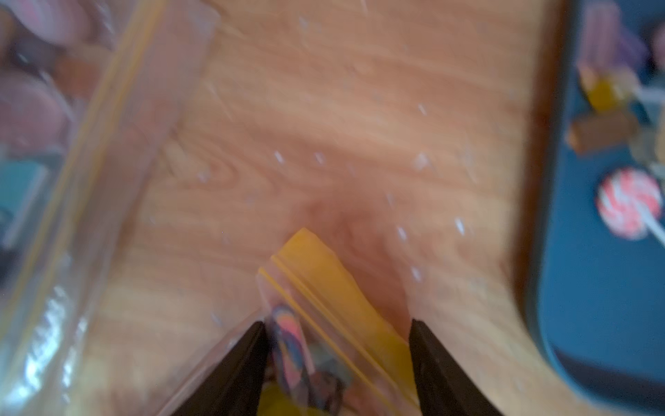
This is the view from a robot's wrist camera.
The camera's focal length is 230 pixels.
left-right and up-down from the tool axis to the dark blue tray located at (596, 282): 115 millimeters to the right, 11 millimeters up
the dark blue tray along-axis distance ahead of gripper: 14 millimeters
fingertips to the yellow zip strip located at (262, 272): 32 millimeters to the left, 18 millimeters up, 13 millimeters forward
